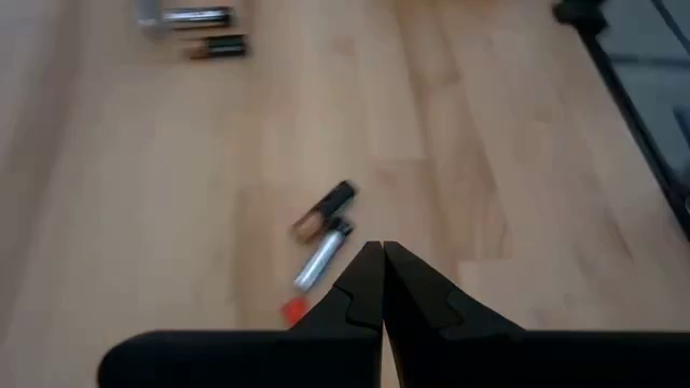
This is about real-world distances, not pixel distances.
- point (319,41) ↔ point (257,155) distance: 121mm
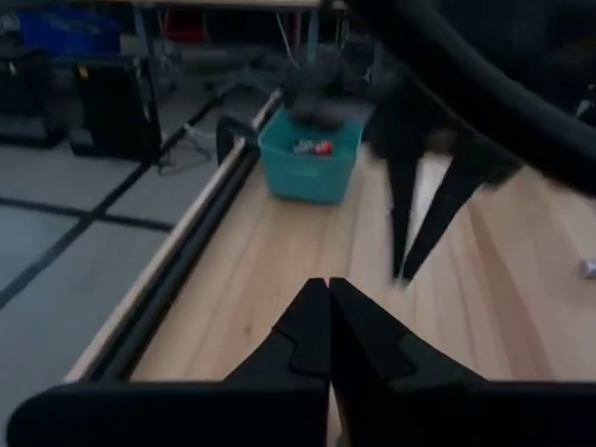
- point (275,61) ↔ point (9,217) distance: 2229mm
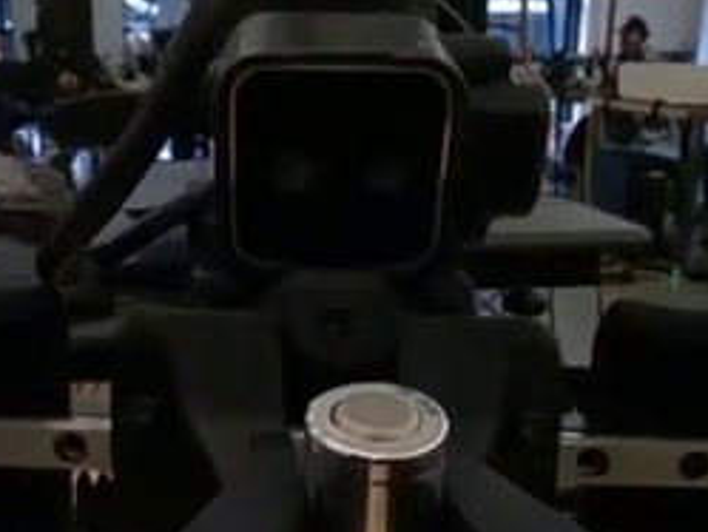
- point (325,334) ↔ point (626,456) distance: 62mm
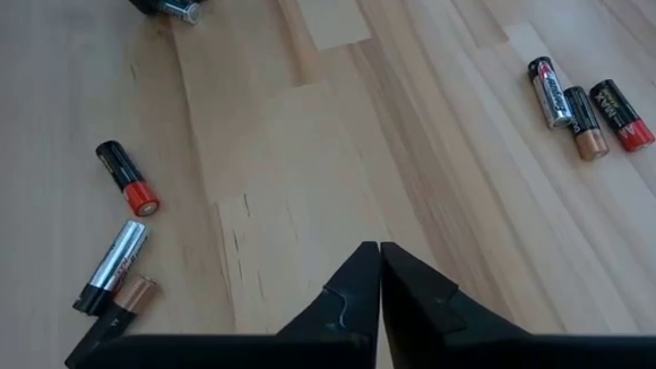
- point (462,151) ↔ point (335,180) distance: 82mm
